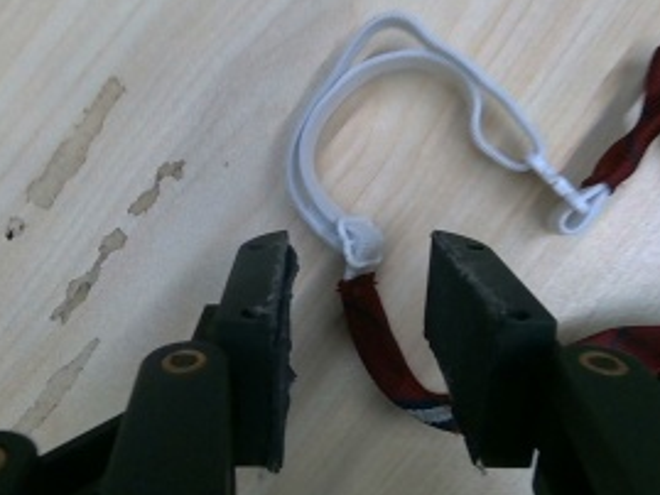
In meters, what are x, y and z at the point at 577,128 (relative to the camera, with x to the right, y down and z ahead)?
(0.058, -0.028, 0.126)

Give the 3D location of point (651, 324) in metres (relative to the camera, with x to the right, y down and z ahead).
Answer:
(0.070, 0.017, 0.117)

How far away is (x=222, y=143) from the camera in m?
0.132

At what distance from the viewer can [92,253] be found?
134mm

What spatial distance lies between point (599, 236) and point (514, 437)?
67mm

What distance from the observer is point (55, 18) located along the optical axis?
136 mm

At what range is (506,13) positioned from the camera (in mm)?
128

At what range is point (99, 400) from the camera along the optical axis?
132mm

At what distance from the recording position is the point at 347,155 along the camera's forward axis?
0.130 metres

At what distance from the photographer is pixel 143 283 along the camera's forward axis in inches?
5.21

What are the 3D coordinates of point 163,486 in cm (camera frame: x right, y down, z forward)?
(-1.6, 2.3, 5.1)

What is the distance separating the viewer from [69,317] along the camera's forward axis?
133mm

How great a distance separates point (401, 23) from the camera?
0.129m

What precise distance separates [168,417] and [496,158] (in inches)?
3.78

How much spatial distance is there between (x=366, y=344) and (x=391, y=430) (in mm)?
21

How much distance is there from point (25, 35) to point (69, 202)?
46mm

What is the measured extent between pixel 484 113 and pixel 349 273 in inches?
1.97

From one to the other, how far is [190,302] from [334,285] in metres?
0.036
